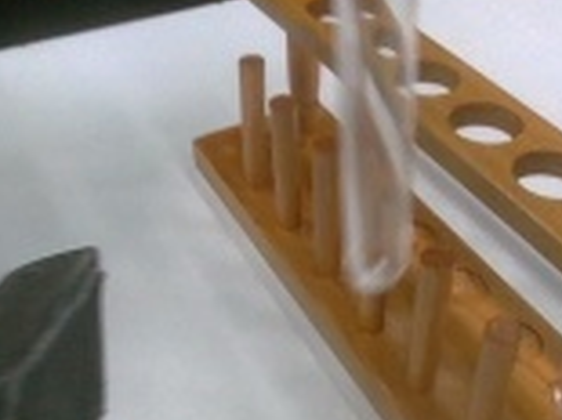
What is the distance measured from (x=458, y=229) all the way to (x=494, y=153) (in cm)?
10.9

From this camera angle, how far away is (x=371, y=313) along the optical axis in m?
0.268

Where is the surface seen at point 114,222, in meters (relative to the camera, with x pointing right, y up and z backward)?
(-0.074, -0.006, -0.347)

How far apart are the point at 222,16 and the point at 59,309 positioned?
1.423 ft

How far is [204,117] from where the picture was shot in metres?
0.410

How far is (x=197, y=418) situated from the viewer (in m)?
0.265

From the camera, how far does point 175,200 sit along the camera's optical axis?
35.8 cm

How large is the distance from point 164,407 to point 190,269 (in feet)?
0.227

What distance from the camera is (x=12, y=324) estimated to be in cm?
8.1

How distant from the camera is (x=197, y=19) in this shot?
0.496 m

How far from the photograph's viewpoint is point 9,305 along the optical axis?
86 mm

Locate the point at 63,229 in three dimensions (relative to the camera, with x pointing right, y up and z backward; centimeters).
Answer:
(-9.6, -0.9, -34.5)

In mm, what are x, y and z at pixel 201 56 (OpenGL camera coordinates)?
(-46, 88, -461)

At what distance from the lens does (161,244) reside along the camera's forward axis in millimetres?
335

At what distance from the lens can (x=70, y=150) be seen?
0.390 meters
